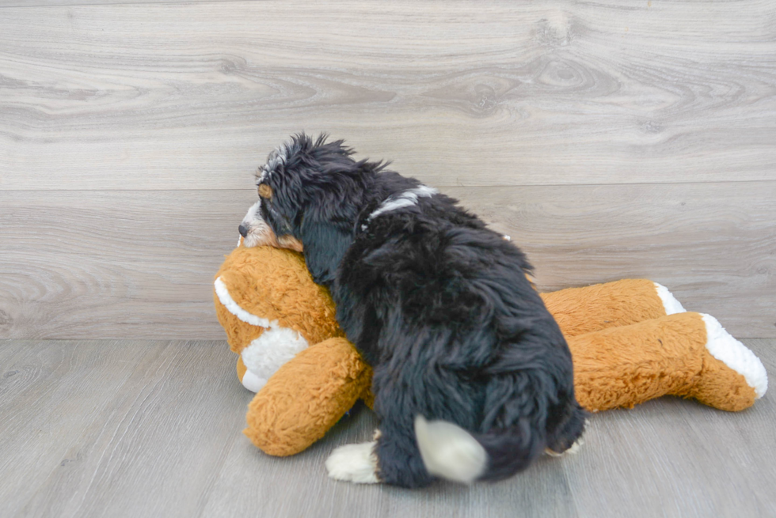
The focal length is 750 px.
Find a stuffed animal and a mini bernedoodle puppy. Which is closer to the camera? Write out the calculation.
Stuffed animal: pixel (336, 376), depth ≈ 72.4 cm
Mini bernedoodle puppy: pixel (423, 319), depth ≈ 64.7 cm
Depths: 64.7 < 72.4
Closer: mini bernedoodle puppy
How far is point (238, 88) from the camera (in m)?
0.851
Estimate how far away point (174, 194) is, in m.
0.898
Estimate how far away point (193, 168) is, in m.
0.884
